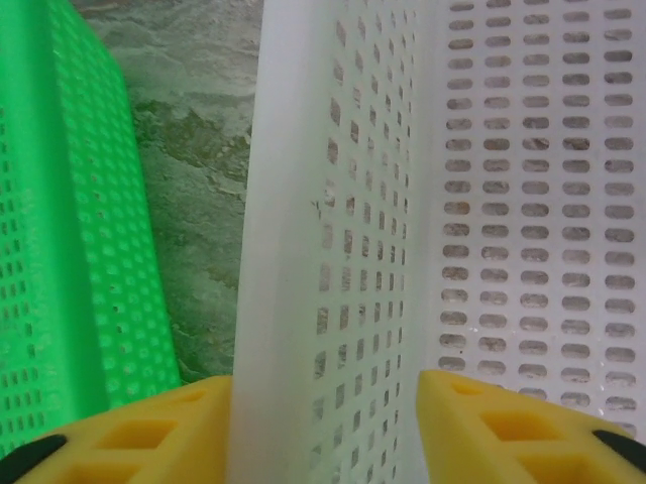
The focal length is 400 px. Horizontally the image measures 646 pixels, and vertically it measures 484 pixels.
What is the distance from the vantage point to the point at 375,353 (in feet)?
0.393

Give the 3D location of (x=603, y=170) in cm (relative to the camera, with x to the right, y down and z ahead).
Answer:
(11.1, -2.9, 15.6)

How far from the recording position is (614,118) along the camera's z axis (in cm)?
15.6

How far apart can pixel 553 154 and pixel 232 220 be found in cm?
14.5

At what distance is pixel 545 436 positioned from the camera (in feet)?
0.219

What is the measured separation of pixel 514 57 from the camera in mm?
167

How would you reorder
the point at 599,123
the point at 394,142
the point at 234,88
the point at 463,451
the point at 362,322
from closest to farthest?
the point at 463,451
the point at 362,322
the point at 394,142
the point at 599,123
the point at 234,88

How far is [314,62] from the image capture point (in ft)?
0.262

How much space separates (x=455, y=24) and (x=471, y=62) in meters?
0.018

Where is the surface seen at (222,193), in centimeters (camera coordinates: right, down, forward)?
(-5.1, -2.5, 19.8)

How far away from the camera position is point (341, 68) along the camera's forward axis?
9.0 cm

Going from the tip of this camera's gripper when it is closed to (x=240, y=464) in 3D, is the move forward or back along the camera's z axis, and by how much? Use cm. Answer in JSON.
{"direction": "back", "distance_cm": 1.8}

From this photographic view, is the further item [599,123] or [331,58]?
[599,123]

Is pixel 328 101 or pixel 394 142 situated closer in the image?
pixel 328 101

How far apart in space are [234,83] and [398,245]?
0.424 feet

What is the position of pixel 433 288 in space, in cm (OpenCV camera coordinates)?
(4.5, 1.9, 16.1)

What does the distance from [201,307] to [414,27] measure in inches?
6.12

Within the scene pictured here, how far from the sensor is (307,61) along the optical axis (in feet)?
0.258

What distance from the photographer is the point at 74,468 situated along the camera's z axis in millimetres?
58

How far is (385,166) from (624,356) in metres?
0.119

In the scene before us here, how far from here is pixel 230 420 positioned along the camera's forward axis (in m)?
0.076

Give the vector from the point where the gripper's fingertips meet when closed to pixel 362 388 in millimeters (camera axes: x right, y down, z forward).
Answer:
(10, 5, 15)

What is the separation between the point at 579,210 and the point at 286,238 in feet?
0.449

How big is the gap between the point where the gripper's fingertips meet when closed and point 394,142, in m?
0.082

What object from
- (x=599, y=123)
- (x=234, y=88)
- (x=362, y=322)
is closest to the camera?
(x=362, y=322)

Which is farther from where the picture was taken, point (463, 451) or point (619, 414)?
point (619, 414)

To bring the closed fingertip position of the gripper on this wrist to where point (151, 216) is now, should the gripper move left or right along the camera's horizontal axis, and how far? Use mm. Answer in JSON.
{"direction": "left", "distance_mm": 92}
